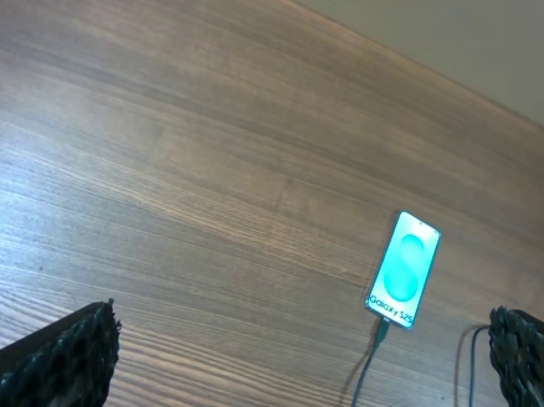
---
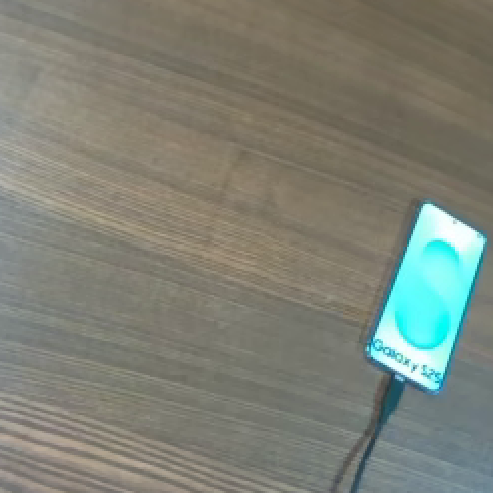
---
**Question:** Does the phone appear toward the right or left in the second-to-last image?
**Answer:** right

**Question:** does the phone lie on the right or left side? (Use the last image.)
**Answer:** right

